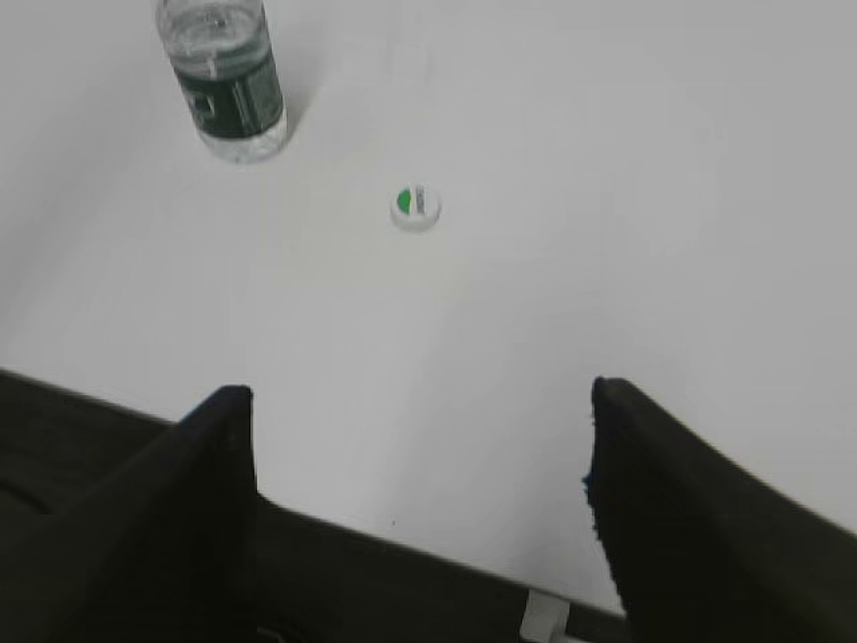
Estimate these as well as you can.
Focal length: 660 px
By how much should the gripper move forward to bring its tips level with the bottle?
about 11 in

what's the side-to-side gap from the fingers to the bottle
4 in to the left

